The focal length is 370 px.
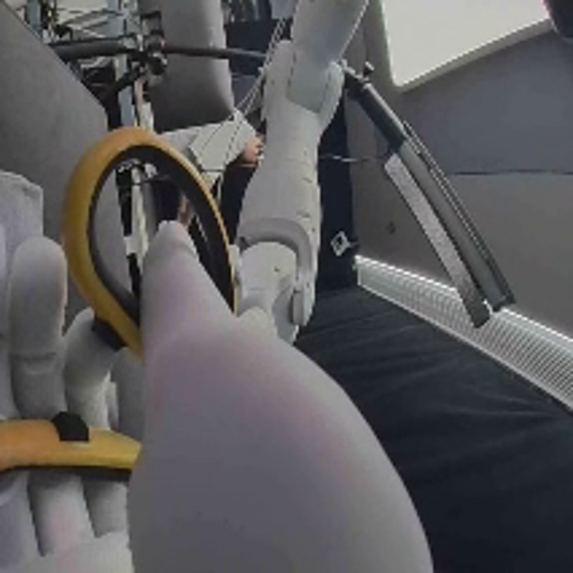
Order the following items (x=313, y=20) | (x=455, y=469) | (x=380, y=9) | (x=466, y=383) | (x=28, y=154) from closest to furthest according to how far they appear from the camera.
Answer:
(x=28, y=154)
(x=313, y=20)
(x=455, y=469)
(x=466, y=383)
(x=380, y=9)

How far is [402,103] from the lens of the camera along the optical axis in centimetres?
234.0

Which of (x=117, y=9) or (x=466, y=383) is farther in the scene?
(x=466, y=383)

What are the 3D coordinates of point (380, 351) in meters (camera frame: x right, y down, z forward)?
(0.530, 0.270, 2.026)

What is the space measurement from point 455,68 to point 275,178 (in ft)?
5.94

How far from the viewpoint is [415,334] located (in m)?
2.16

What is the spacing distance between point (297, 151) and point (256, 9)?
3.29 meters

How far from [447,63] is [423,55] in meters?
0.32

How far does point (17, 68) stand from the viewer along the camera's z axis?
272mm

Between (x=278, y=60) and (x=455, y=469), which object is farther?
(x=455, y=469)

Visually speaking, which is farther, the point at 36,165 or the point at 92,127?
the point at 92,127

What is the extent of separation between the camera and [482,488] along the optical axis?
1104 millimetres

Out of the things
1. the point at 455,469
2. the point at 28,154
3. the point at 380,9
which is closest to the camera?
the point at 28,154

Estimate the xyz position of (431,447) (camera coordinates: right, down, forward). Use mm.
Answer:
(571, 454, 1300)

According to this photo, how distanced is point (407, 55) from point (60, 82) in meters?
2.27

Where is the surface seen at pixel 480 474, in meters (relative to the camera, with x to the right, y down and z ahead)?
(0.711, 0.479, 1.155)

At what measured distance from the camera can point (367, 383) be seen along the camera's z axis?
68.51 inches

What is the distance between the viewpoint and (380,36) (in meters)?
2.38

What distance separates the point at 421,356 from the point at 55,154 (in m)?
1.90

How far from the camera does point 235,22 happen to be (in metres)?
3.13

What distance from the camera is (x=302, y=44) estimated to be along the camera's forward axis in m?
0.55

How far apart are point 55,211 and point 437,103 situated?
2.18 m

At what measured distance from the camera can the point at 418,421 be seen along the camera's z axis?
4.754 ft
